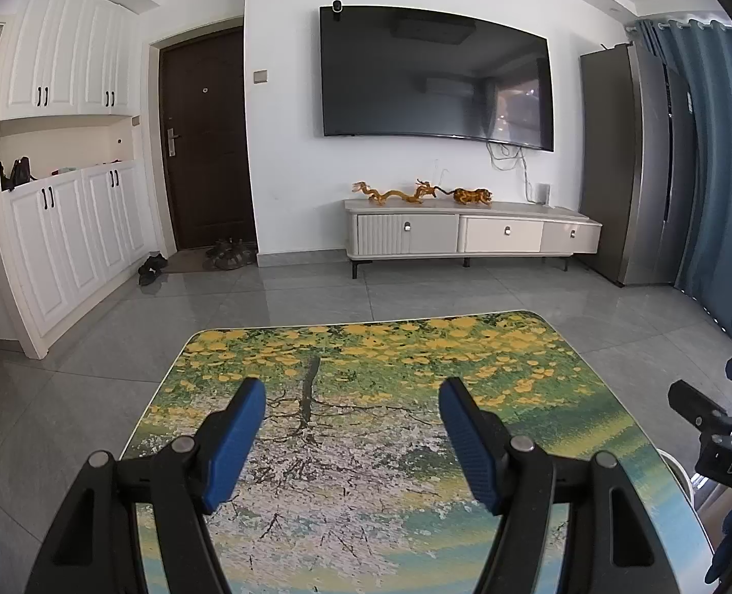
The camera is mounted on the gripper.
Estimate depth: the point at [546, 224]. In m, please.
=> 1.731 m from the camera.
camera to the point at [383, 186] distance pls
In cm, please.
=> The point at [383, 186] sits about 185.0 cm away.
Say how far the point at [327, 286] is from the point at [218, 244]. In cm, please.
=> Around 102.2 cm.
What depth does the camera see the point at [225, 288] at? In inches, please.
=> Its depth is about 68.4 in.
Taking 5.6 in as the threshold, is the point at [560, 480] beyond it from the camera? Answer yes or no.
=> No
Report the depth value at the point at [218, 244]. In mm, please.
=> It's roughly 2124 mm from the lens.
